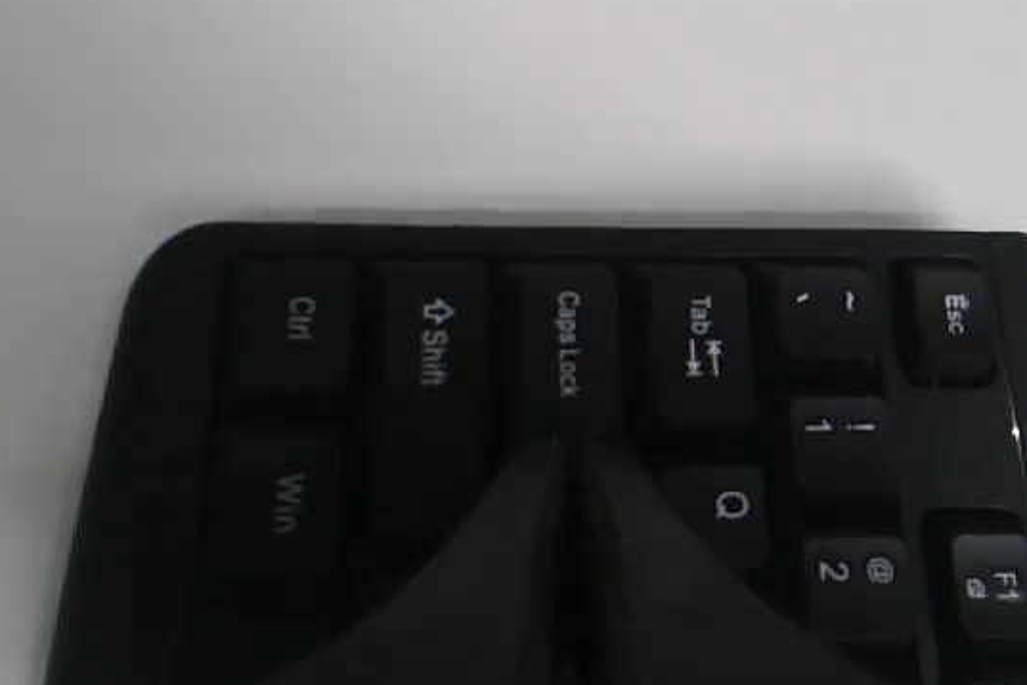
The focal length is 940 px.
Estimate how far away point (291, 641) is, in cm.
11.9
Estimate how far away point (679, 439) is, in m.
0.131
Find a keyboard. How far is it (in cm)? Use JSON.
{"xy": [848, 404], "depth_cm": 13.4}
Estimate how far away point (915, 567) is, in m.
0.130
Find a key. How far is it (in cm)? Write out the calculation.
Location: (567, 305)
Edges: (518, 352), (617, 350)
Span in pixels = sqrt((617 - 518)^2 + (352 - 350)^2) = 99 px
Actual span ≈ 1.4 cm
Distance = focal length * actual span / span in pixels = 940 * 1.4 / 99 = 13.3 cm
